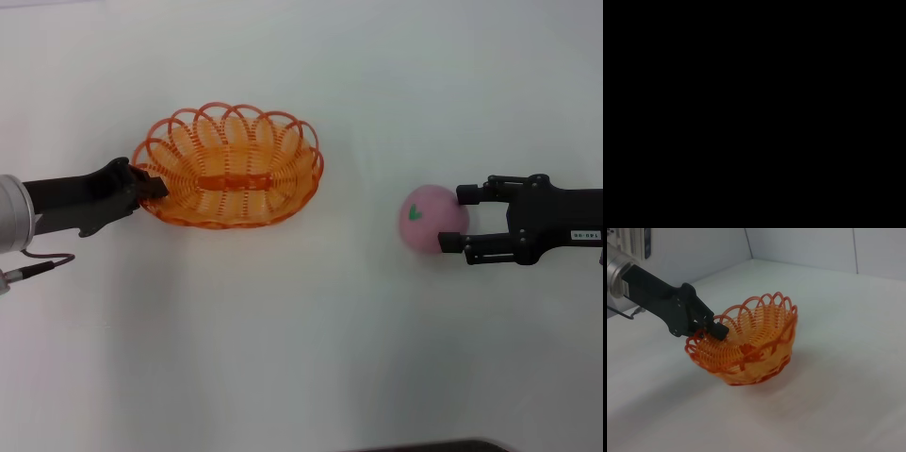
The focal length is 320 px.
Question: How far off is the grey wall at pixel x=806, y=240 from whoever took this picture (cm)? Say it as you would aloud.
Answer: Seventy centimetres.

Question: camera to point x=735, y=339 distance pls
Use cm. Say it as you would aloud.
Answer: Forty-one centimetres.

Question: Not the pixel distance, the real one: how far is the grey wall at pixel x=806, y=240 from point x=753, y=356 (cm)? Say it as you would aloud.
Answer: Forty-five centimetres.

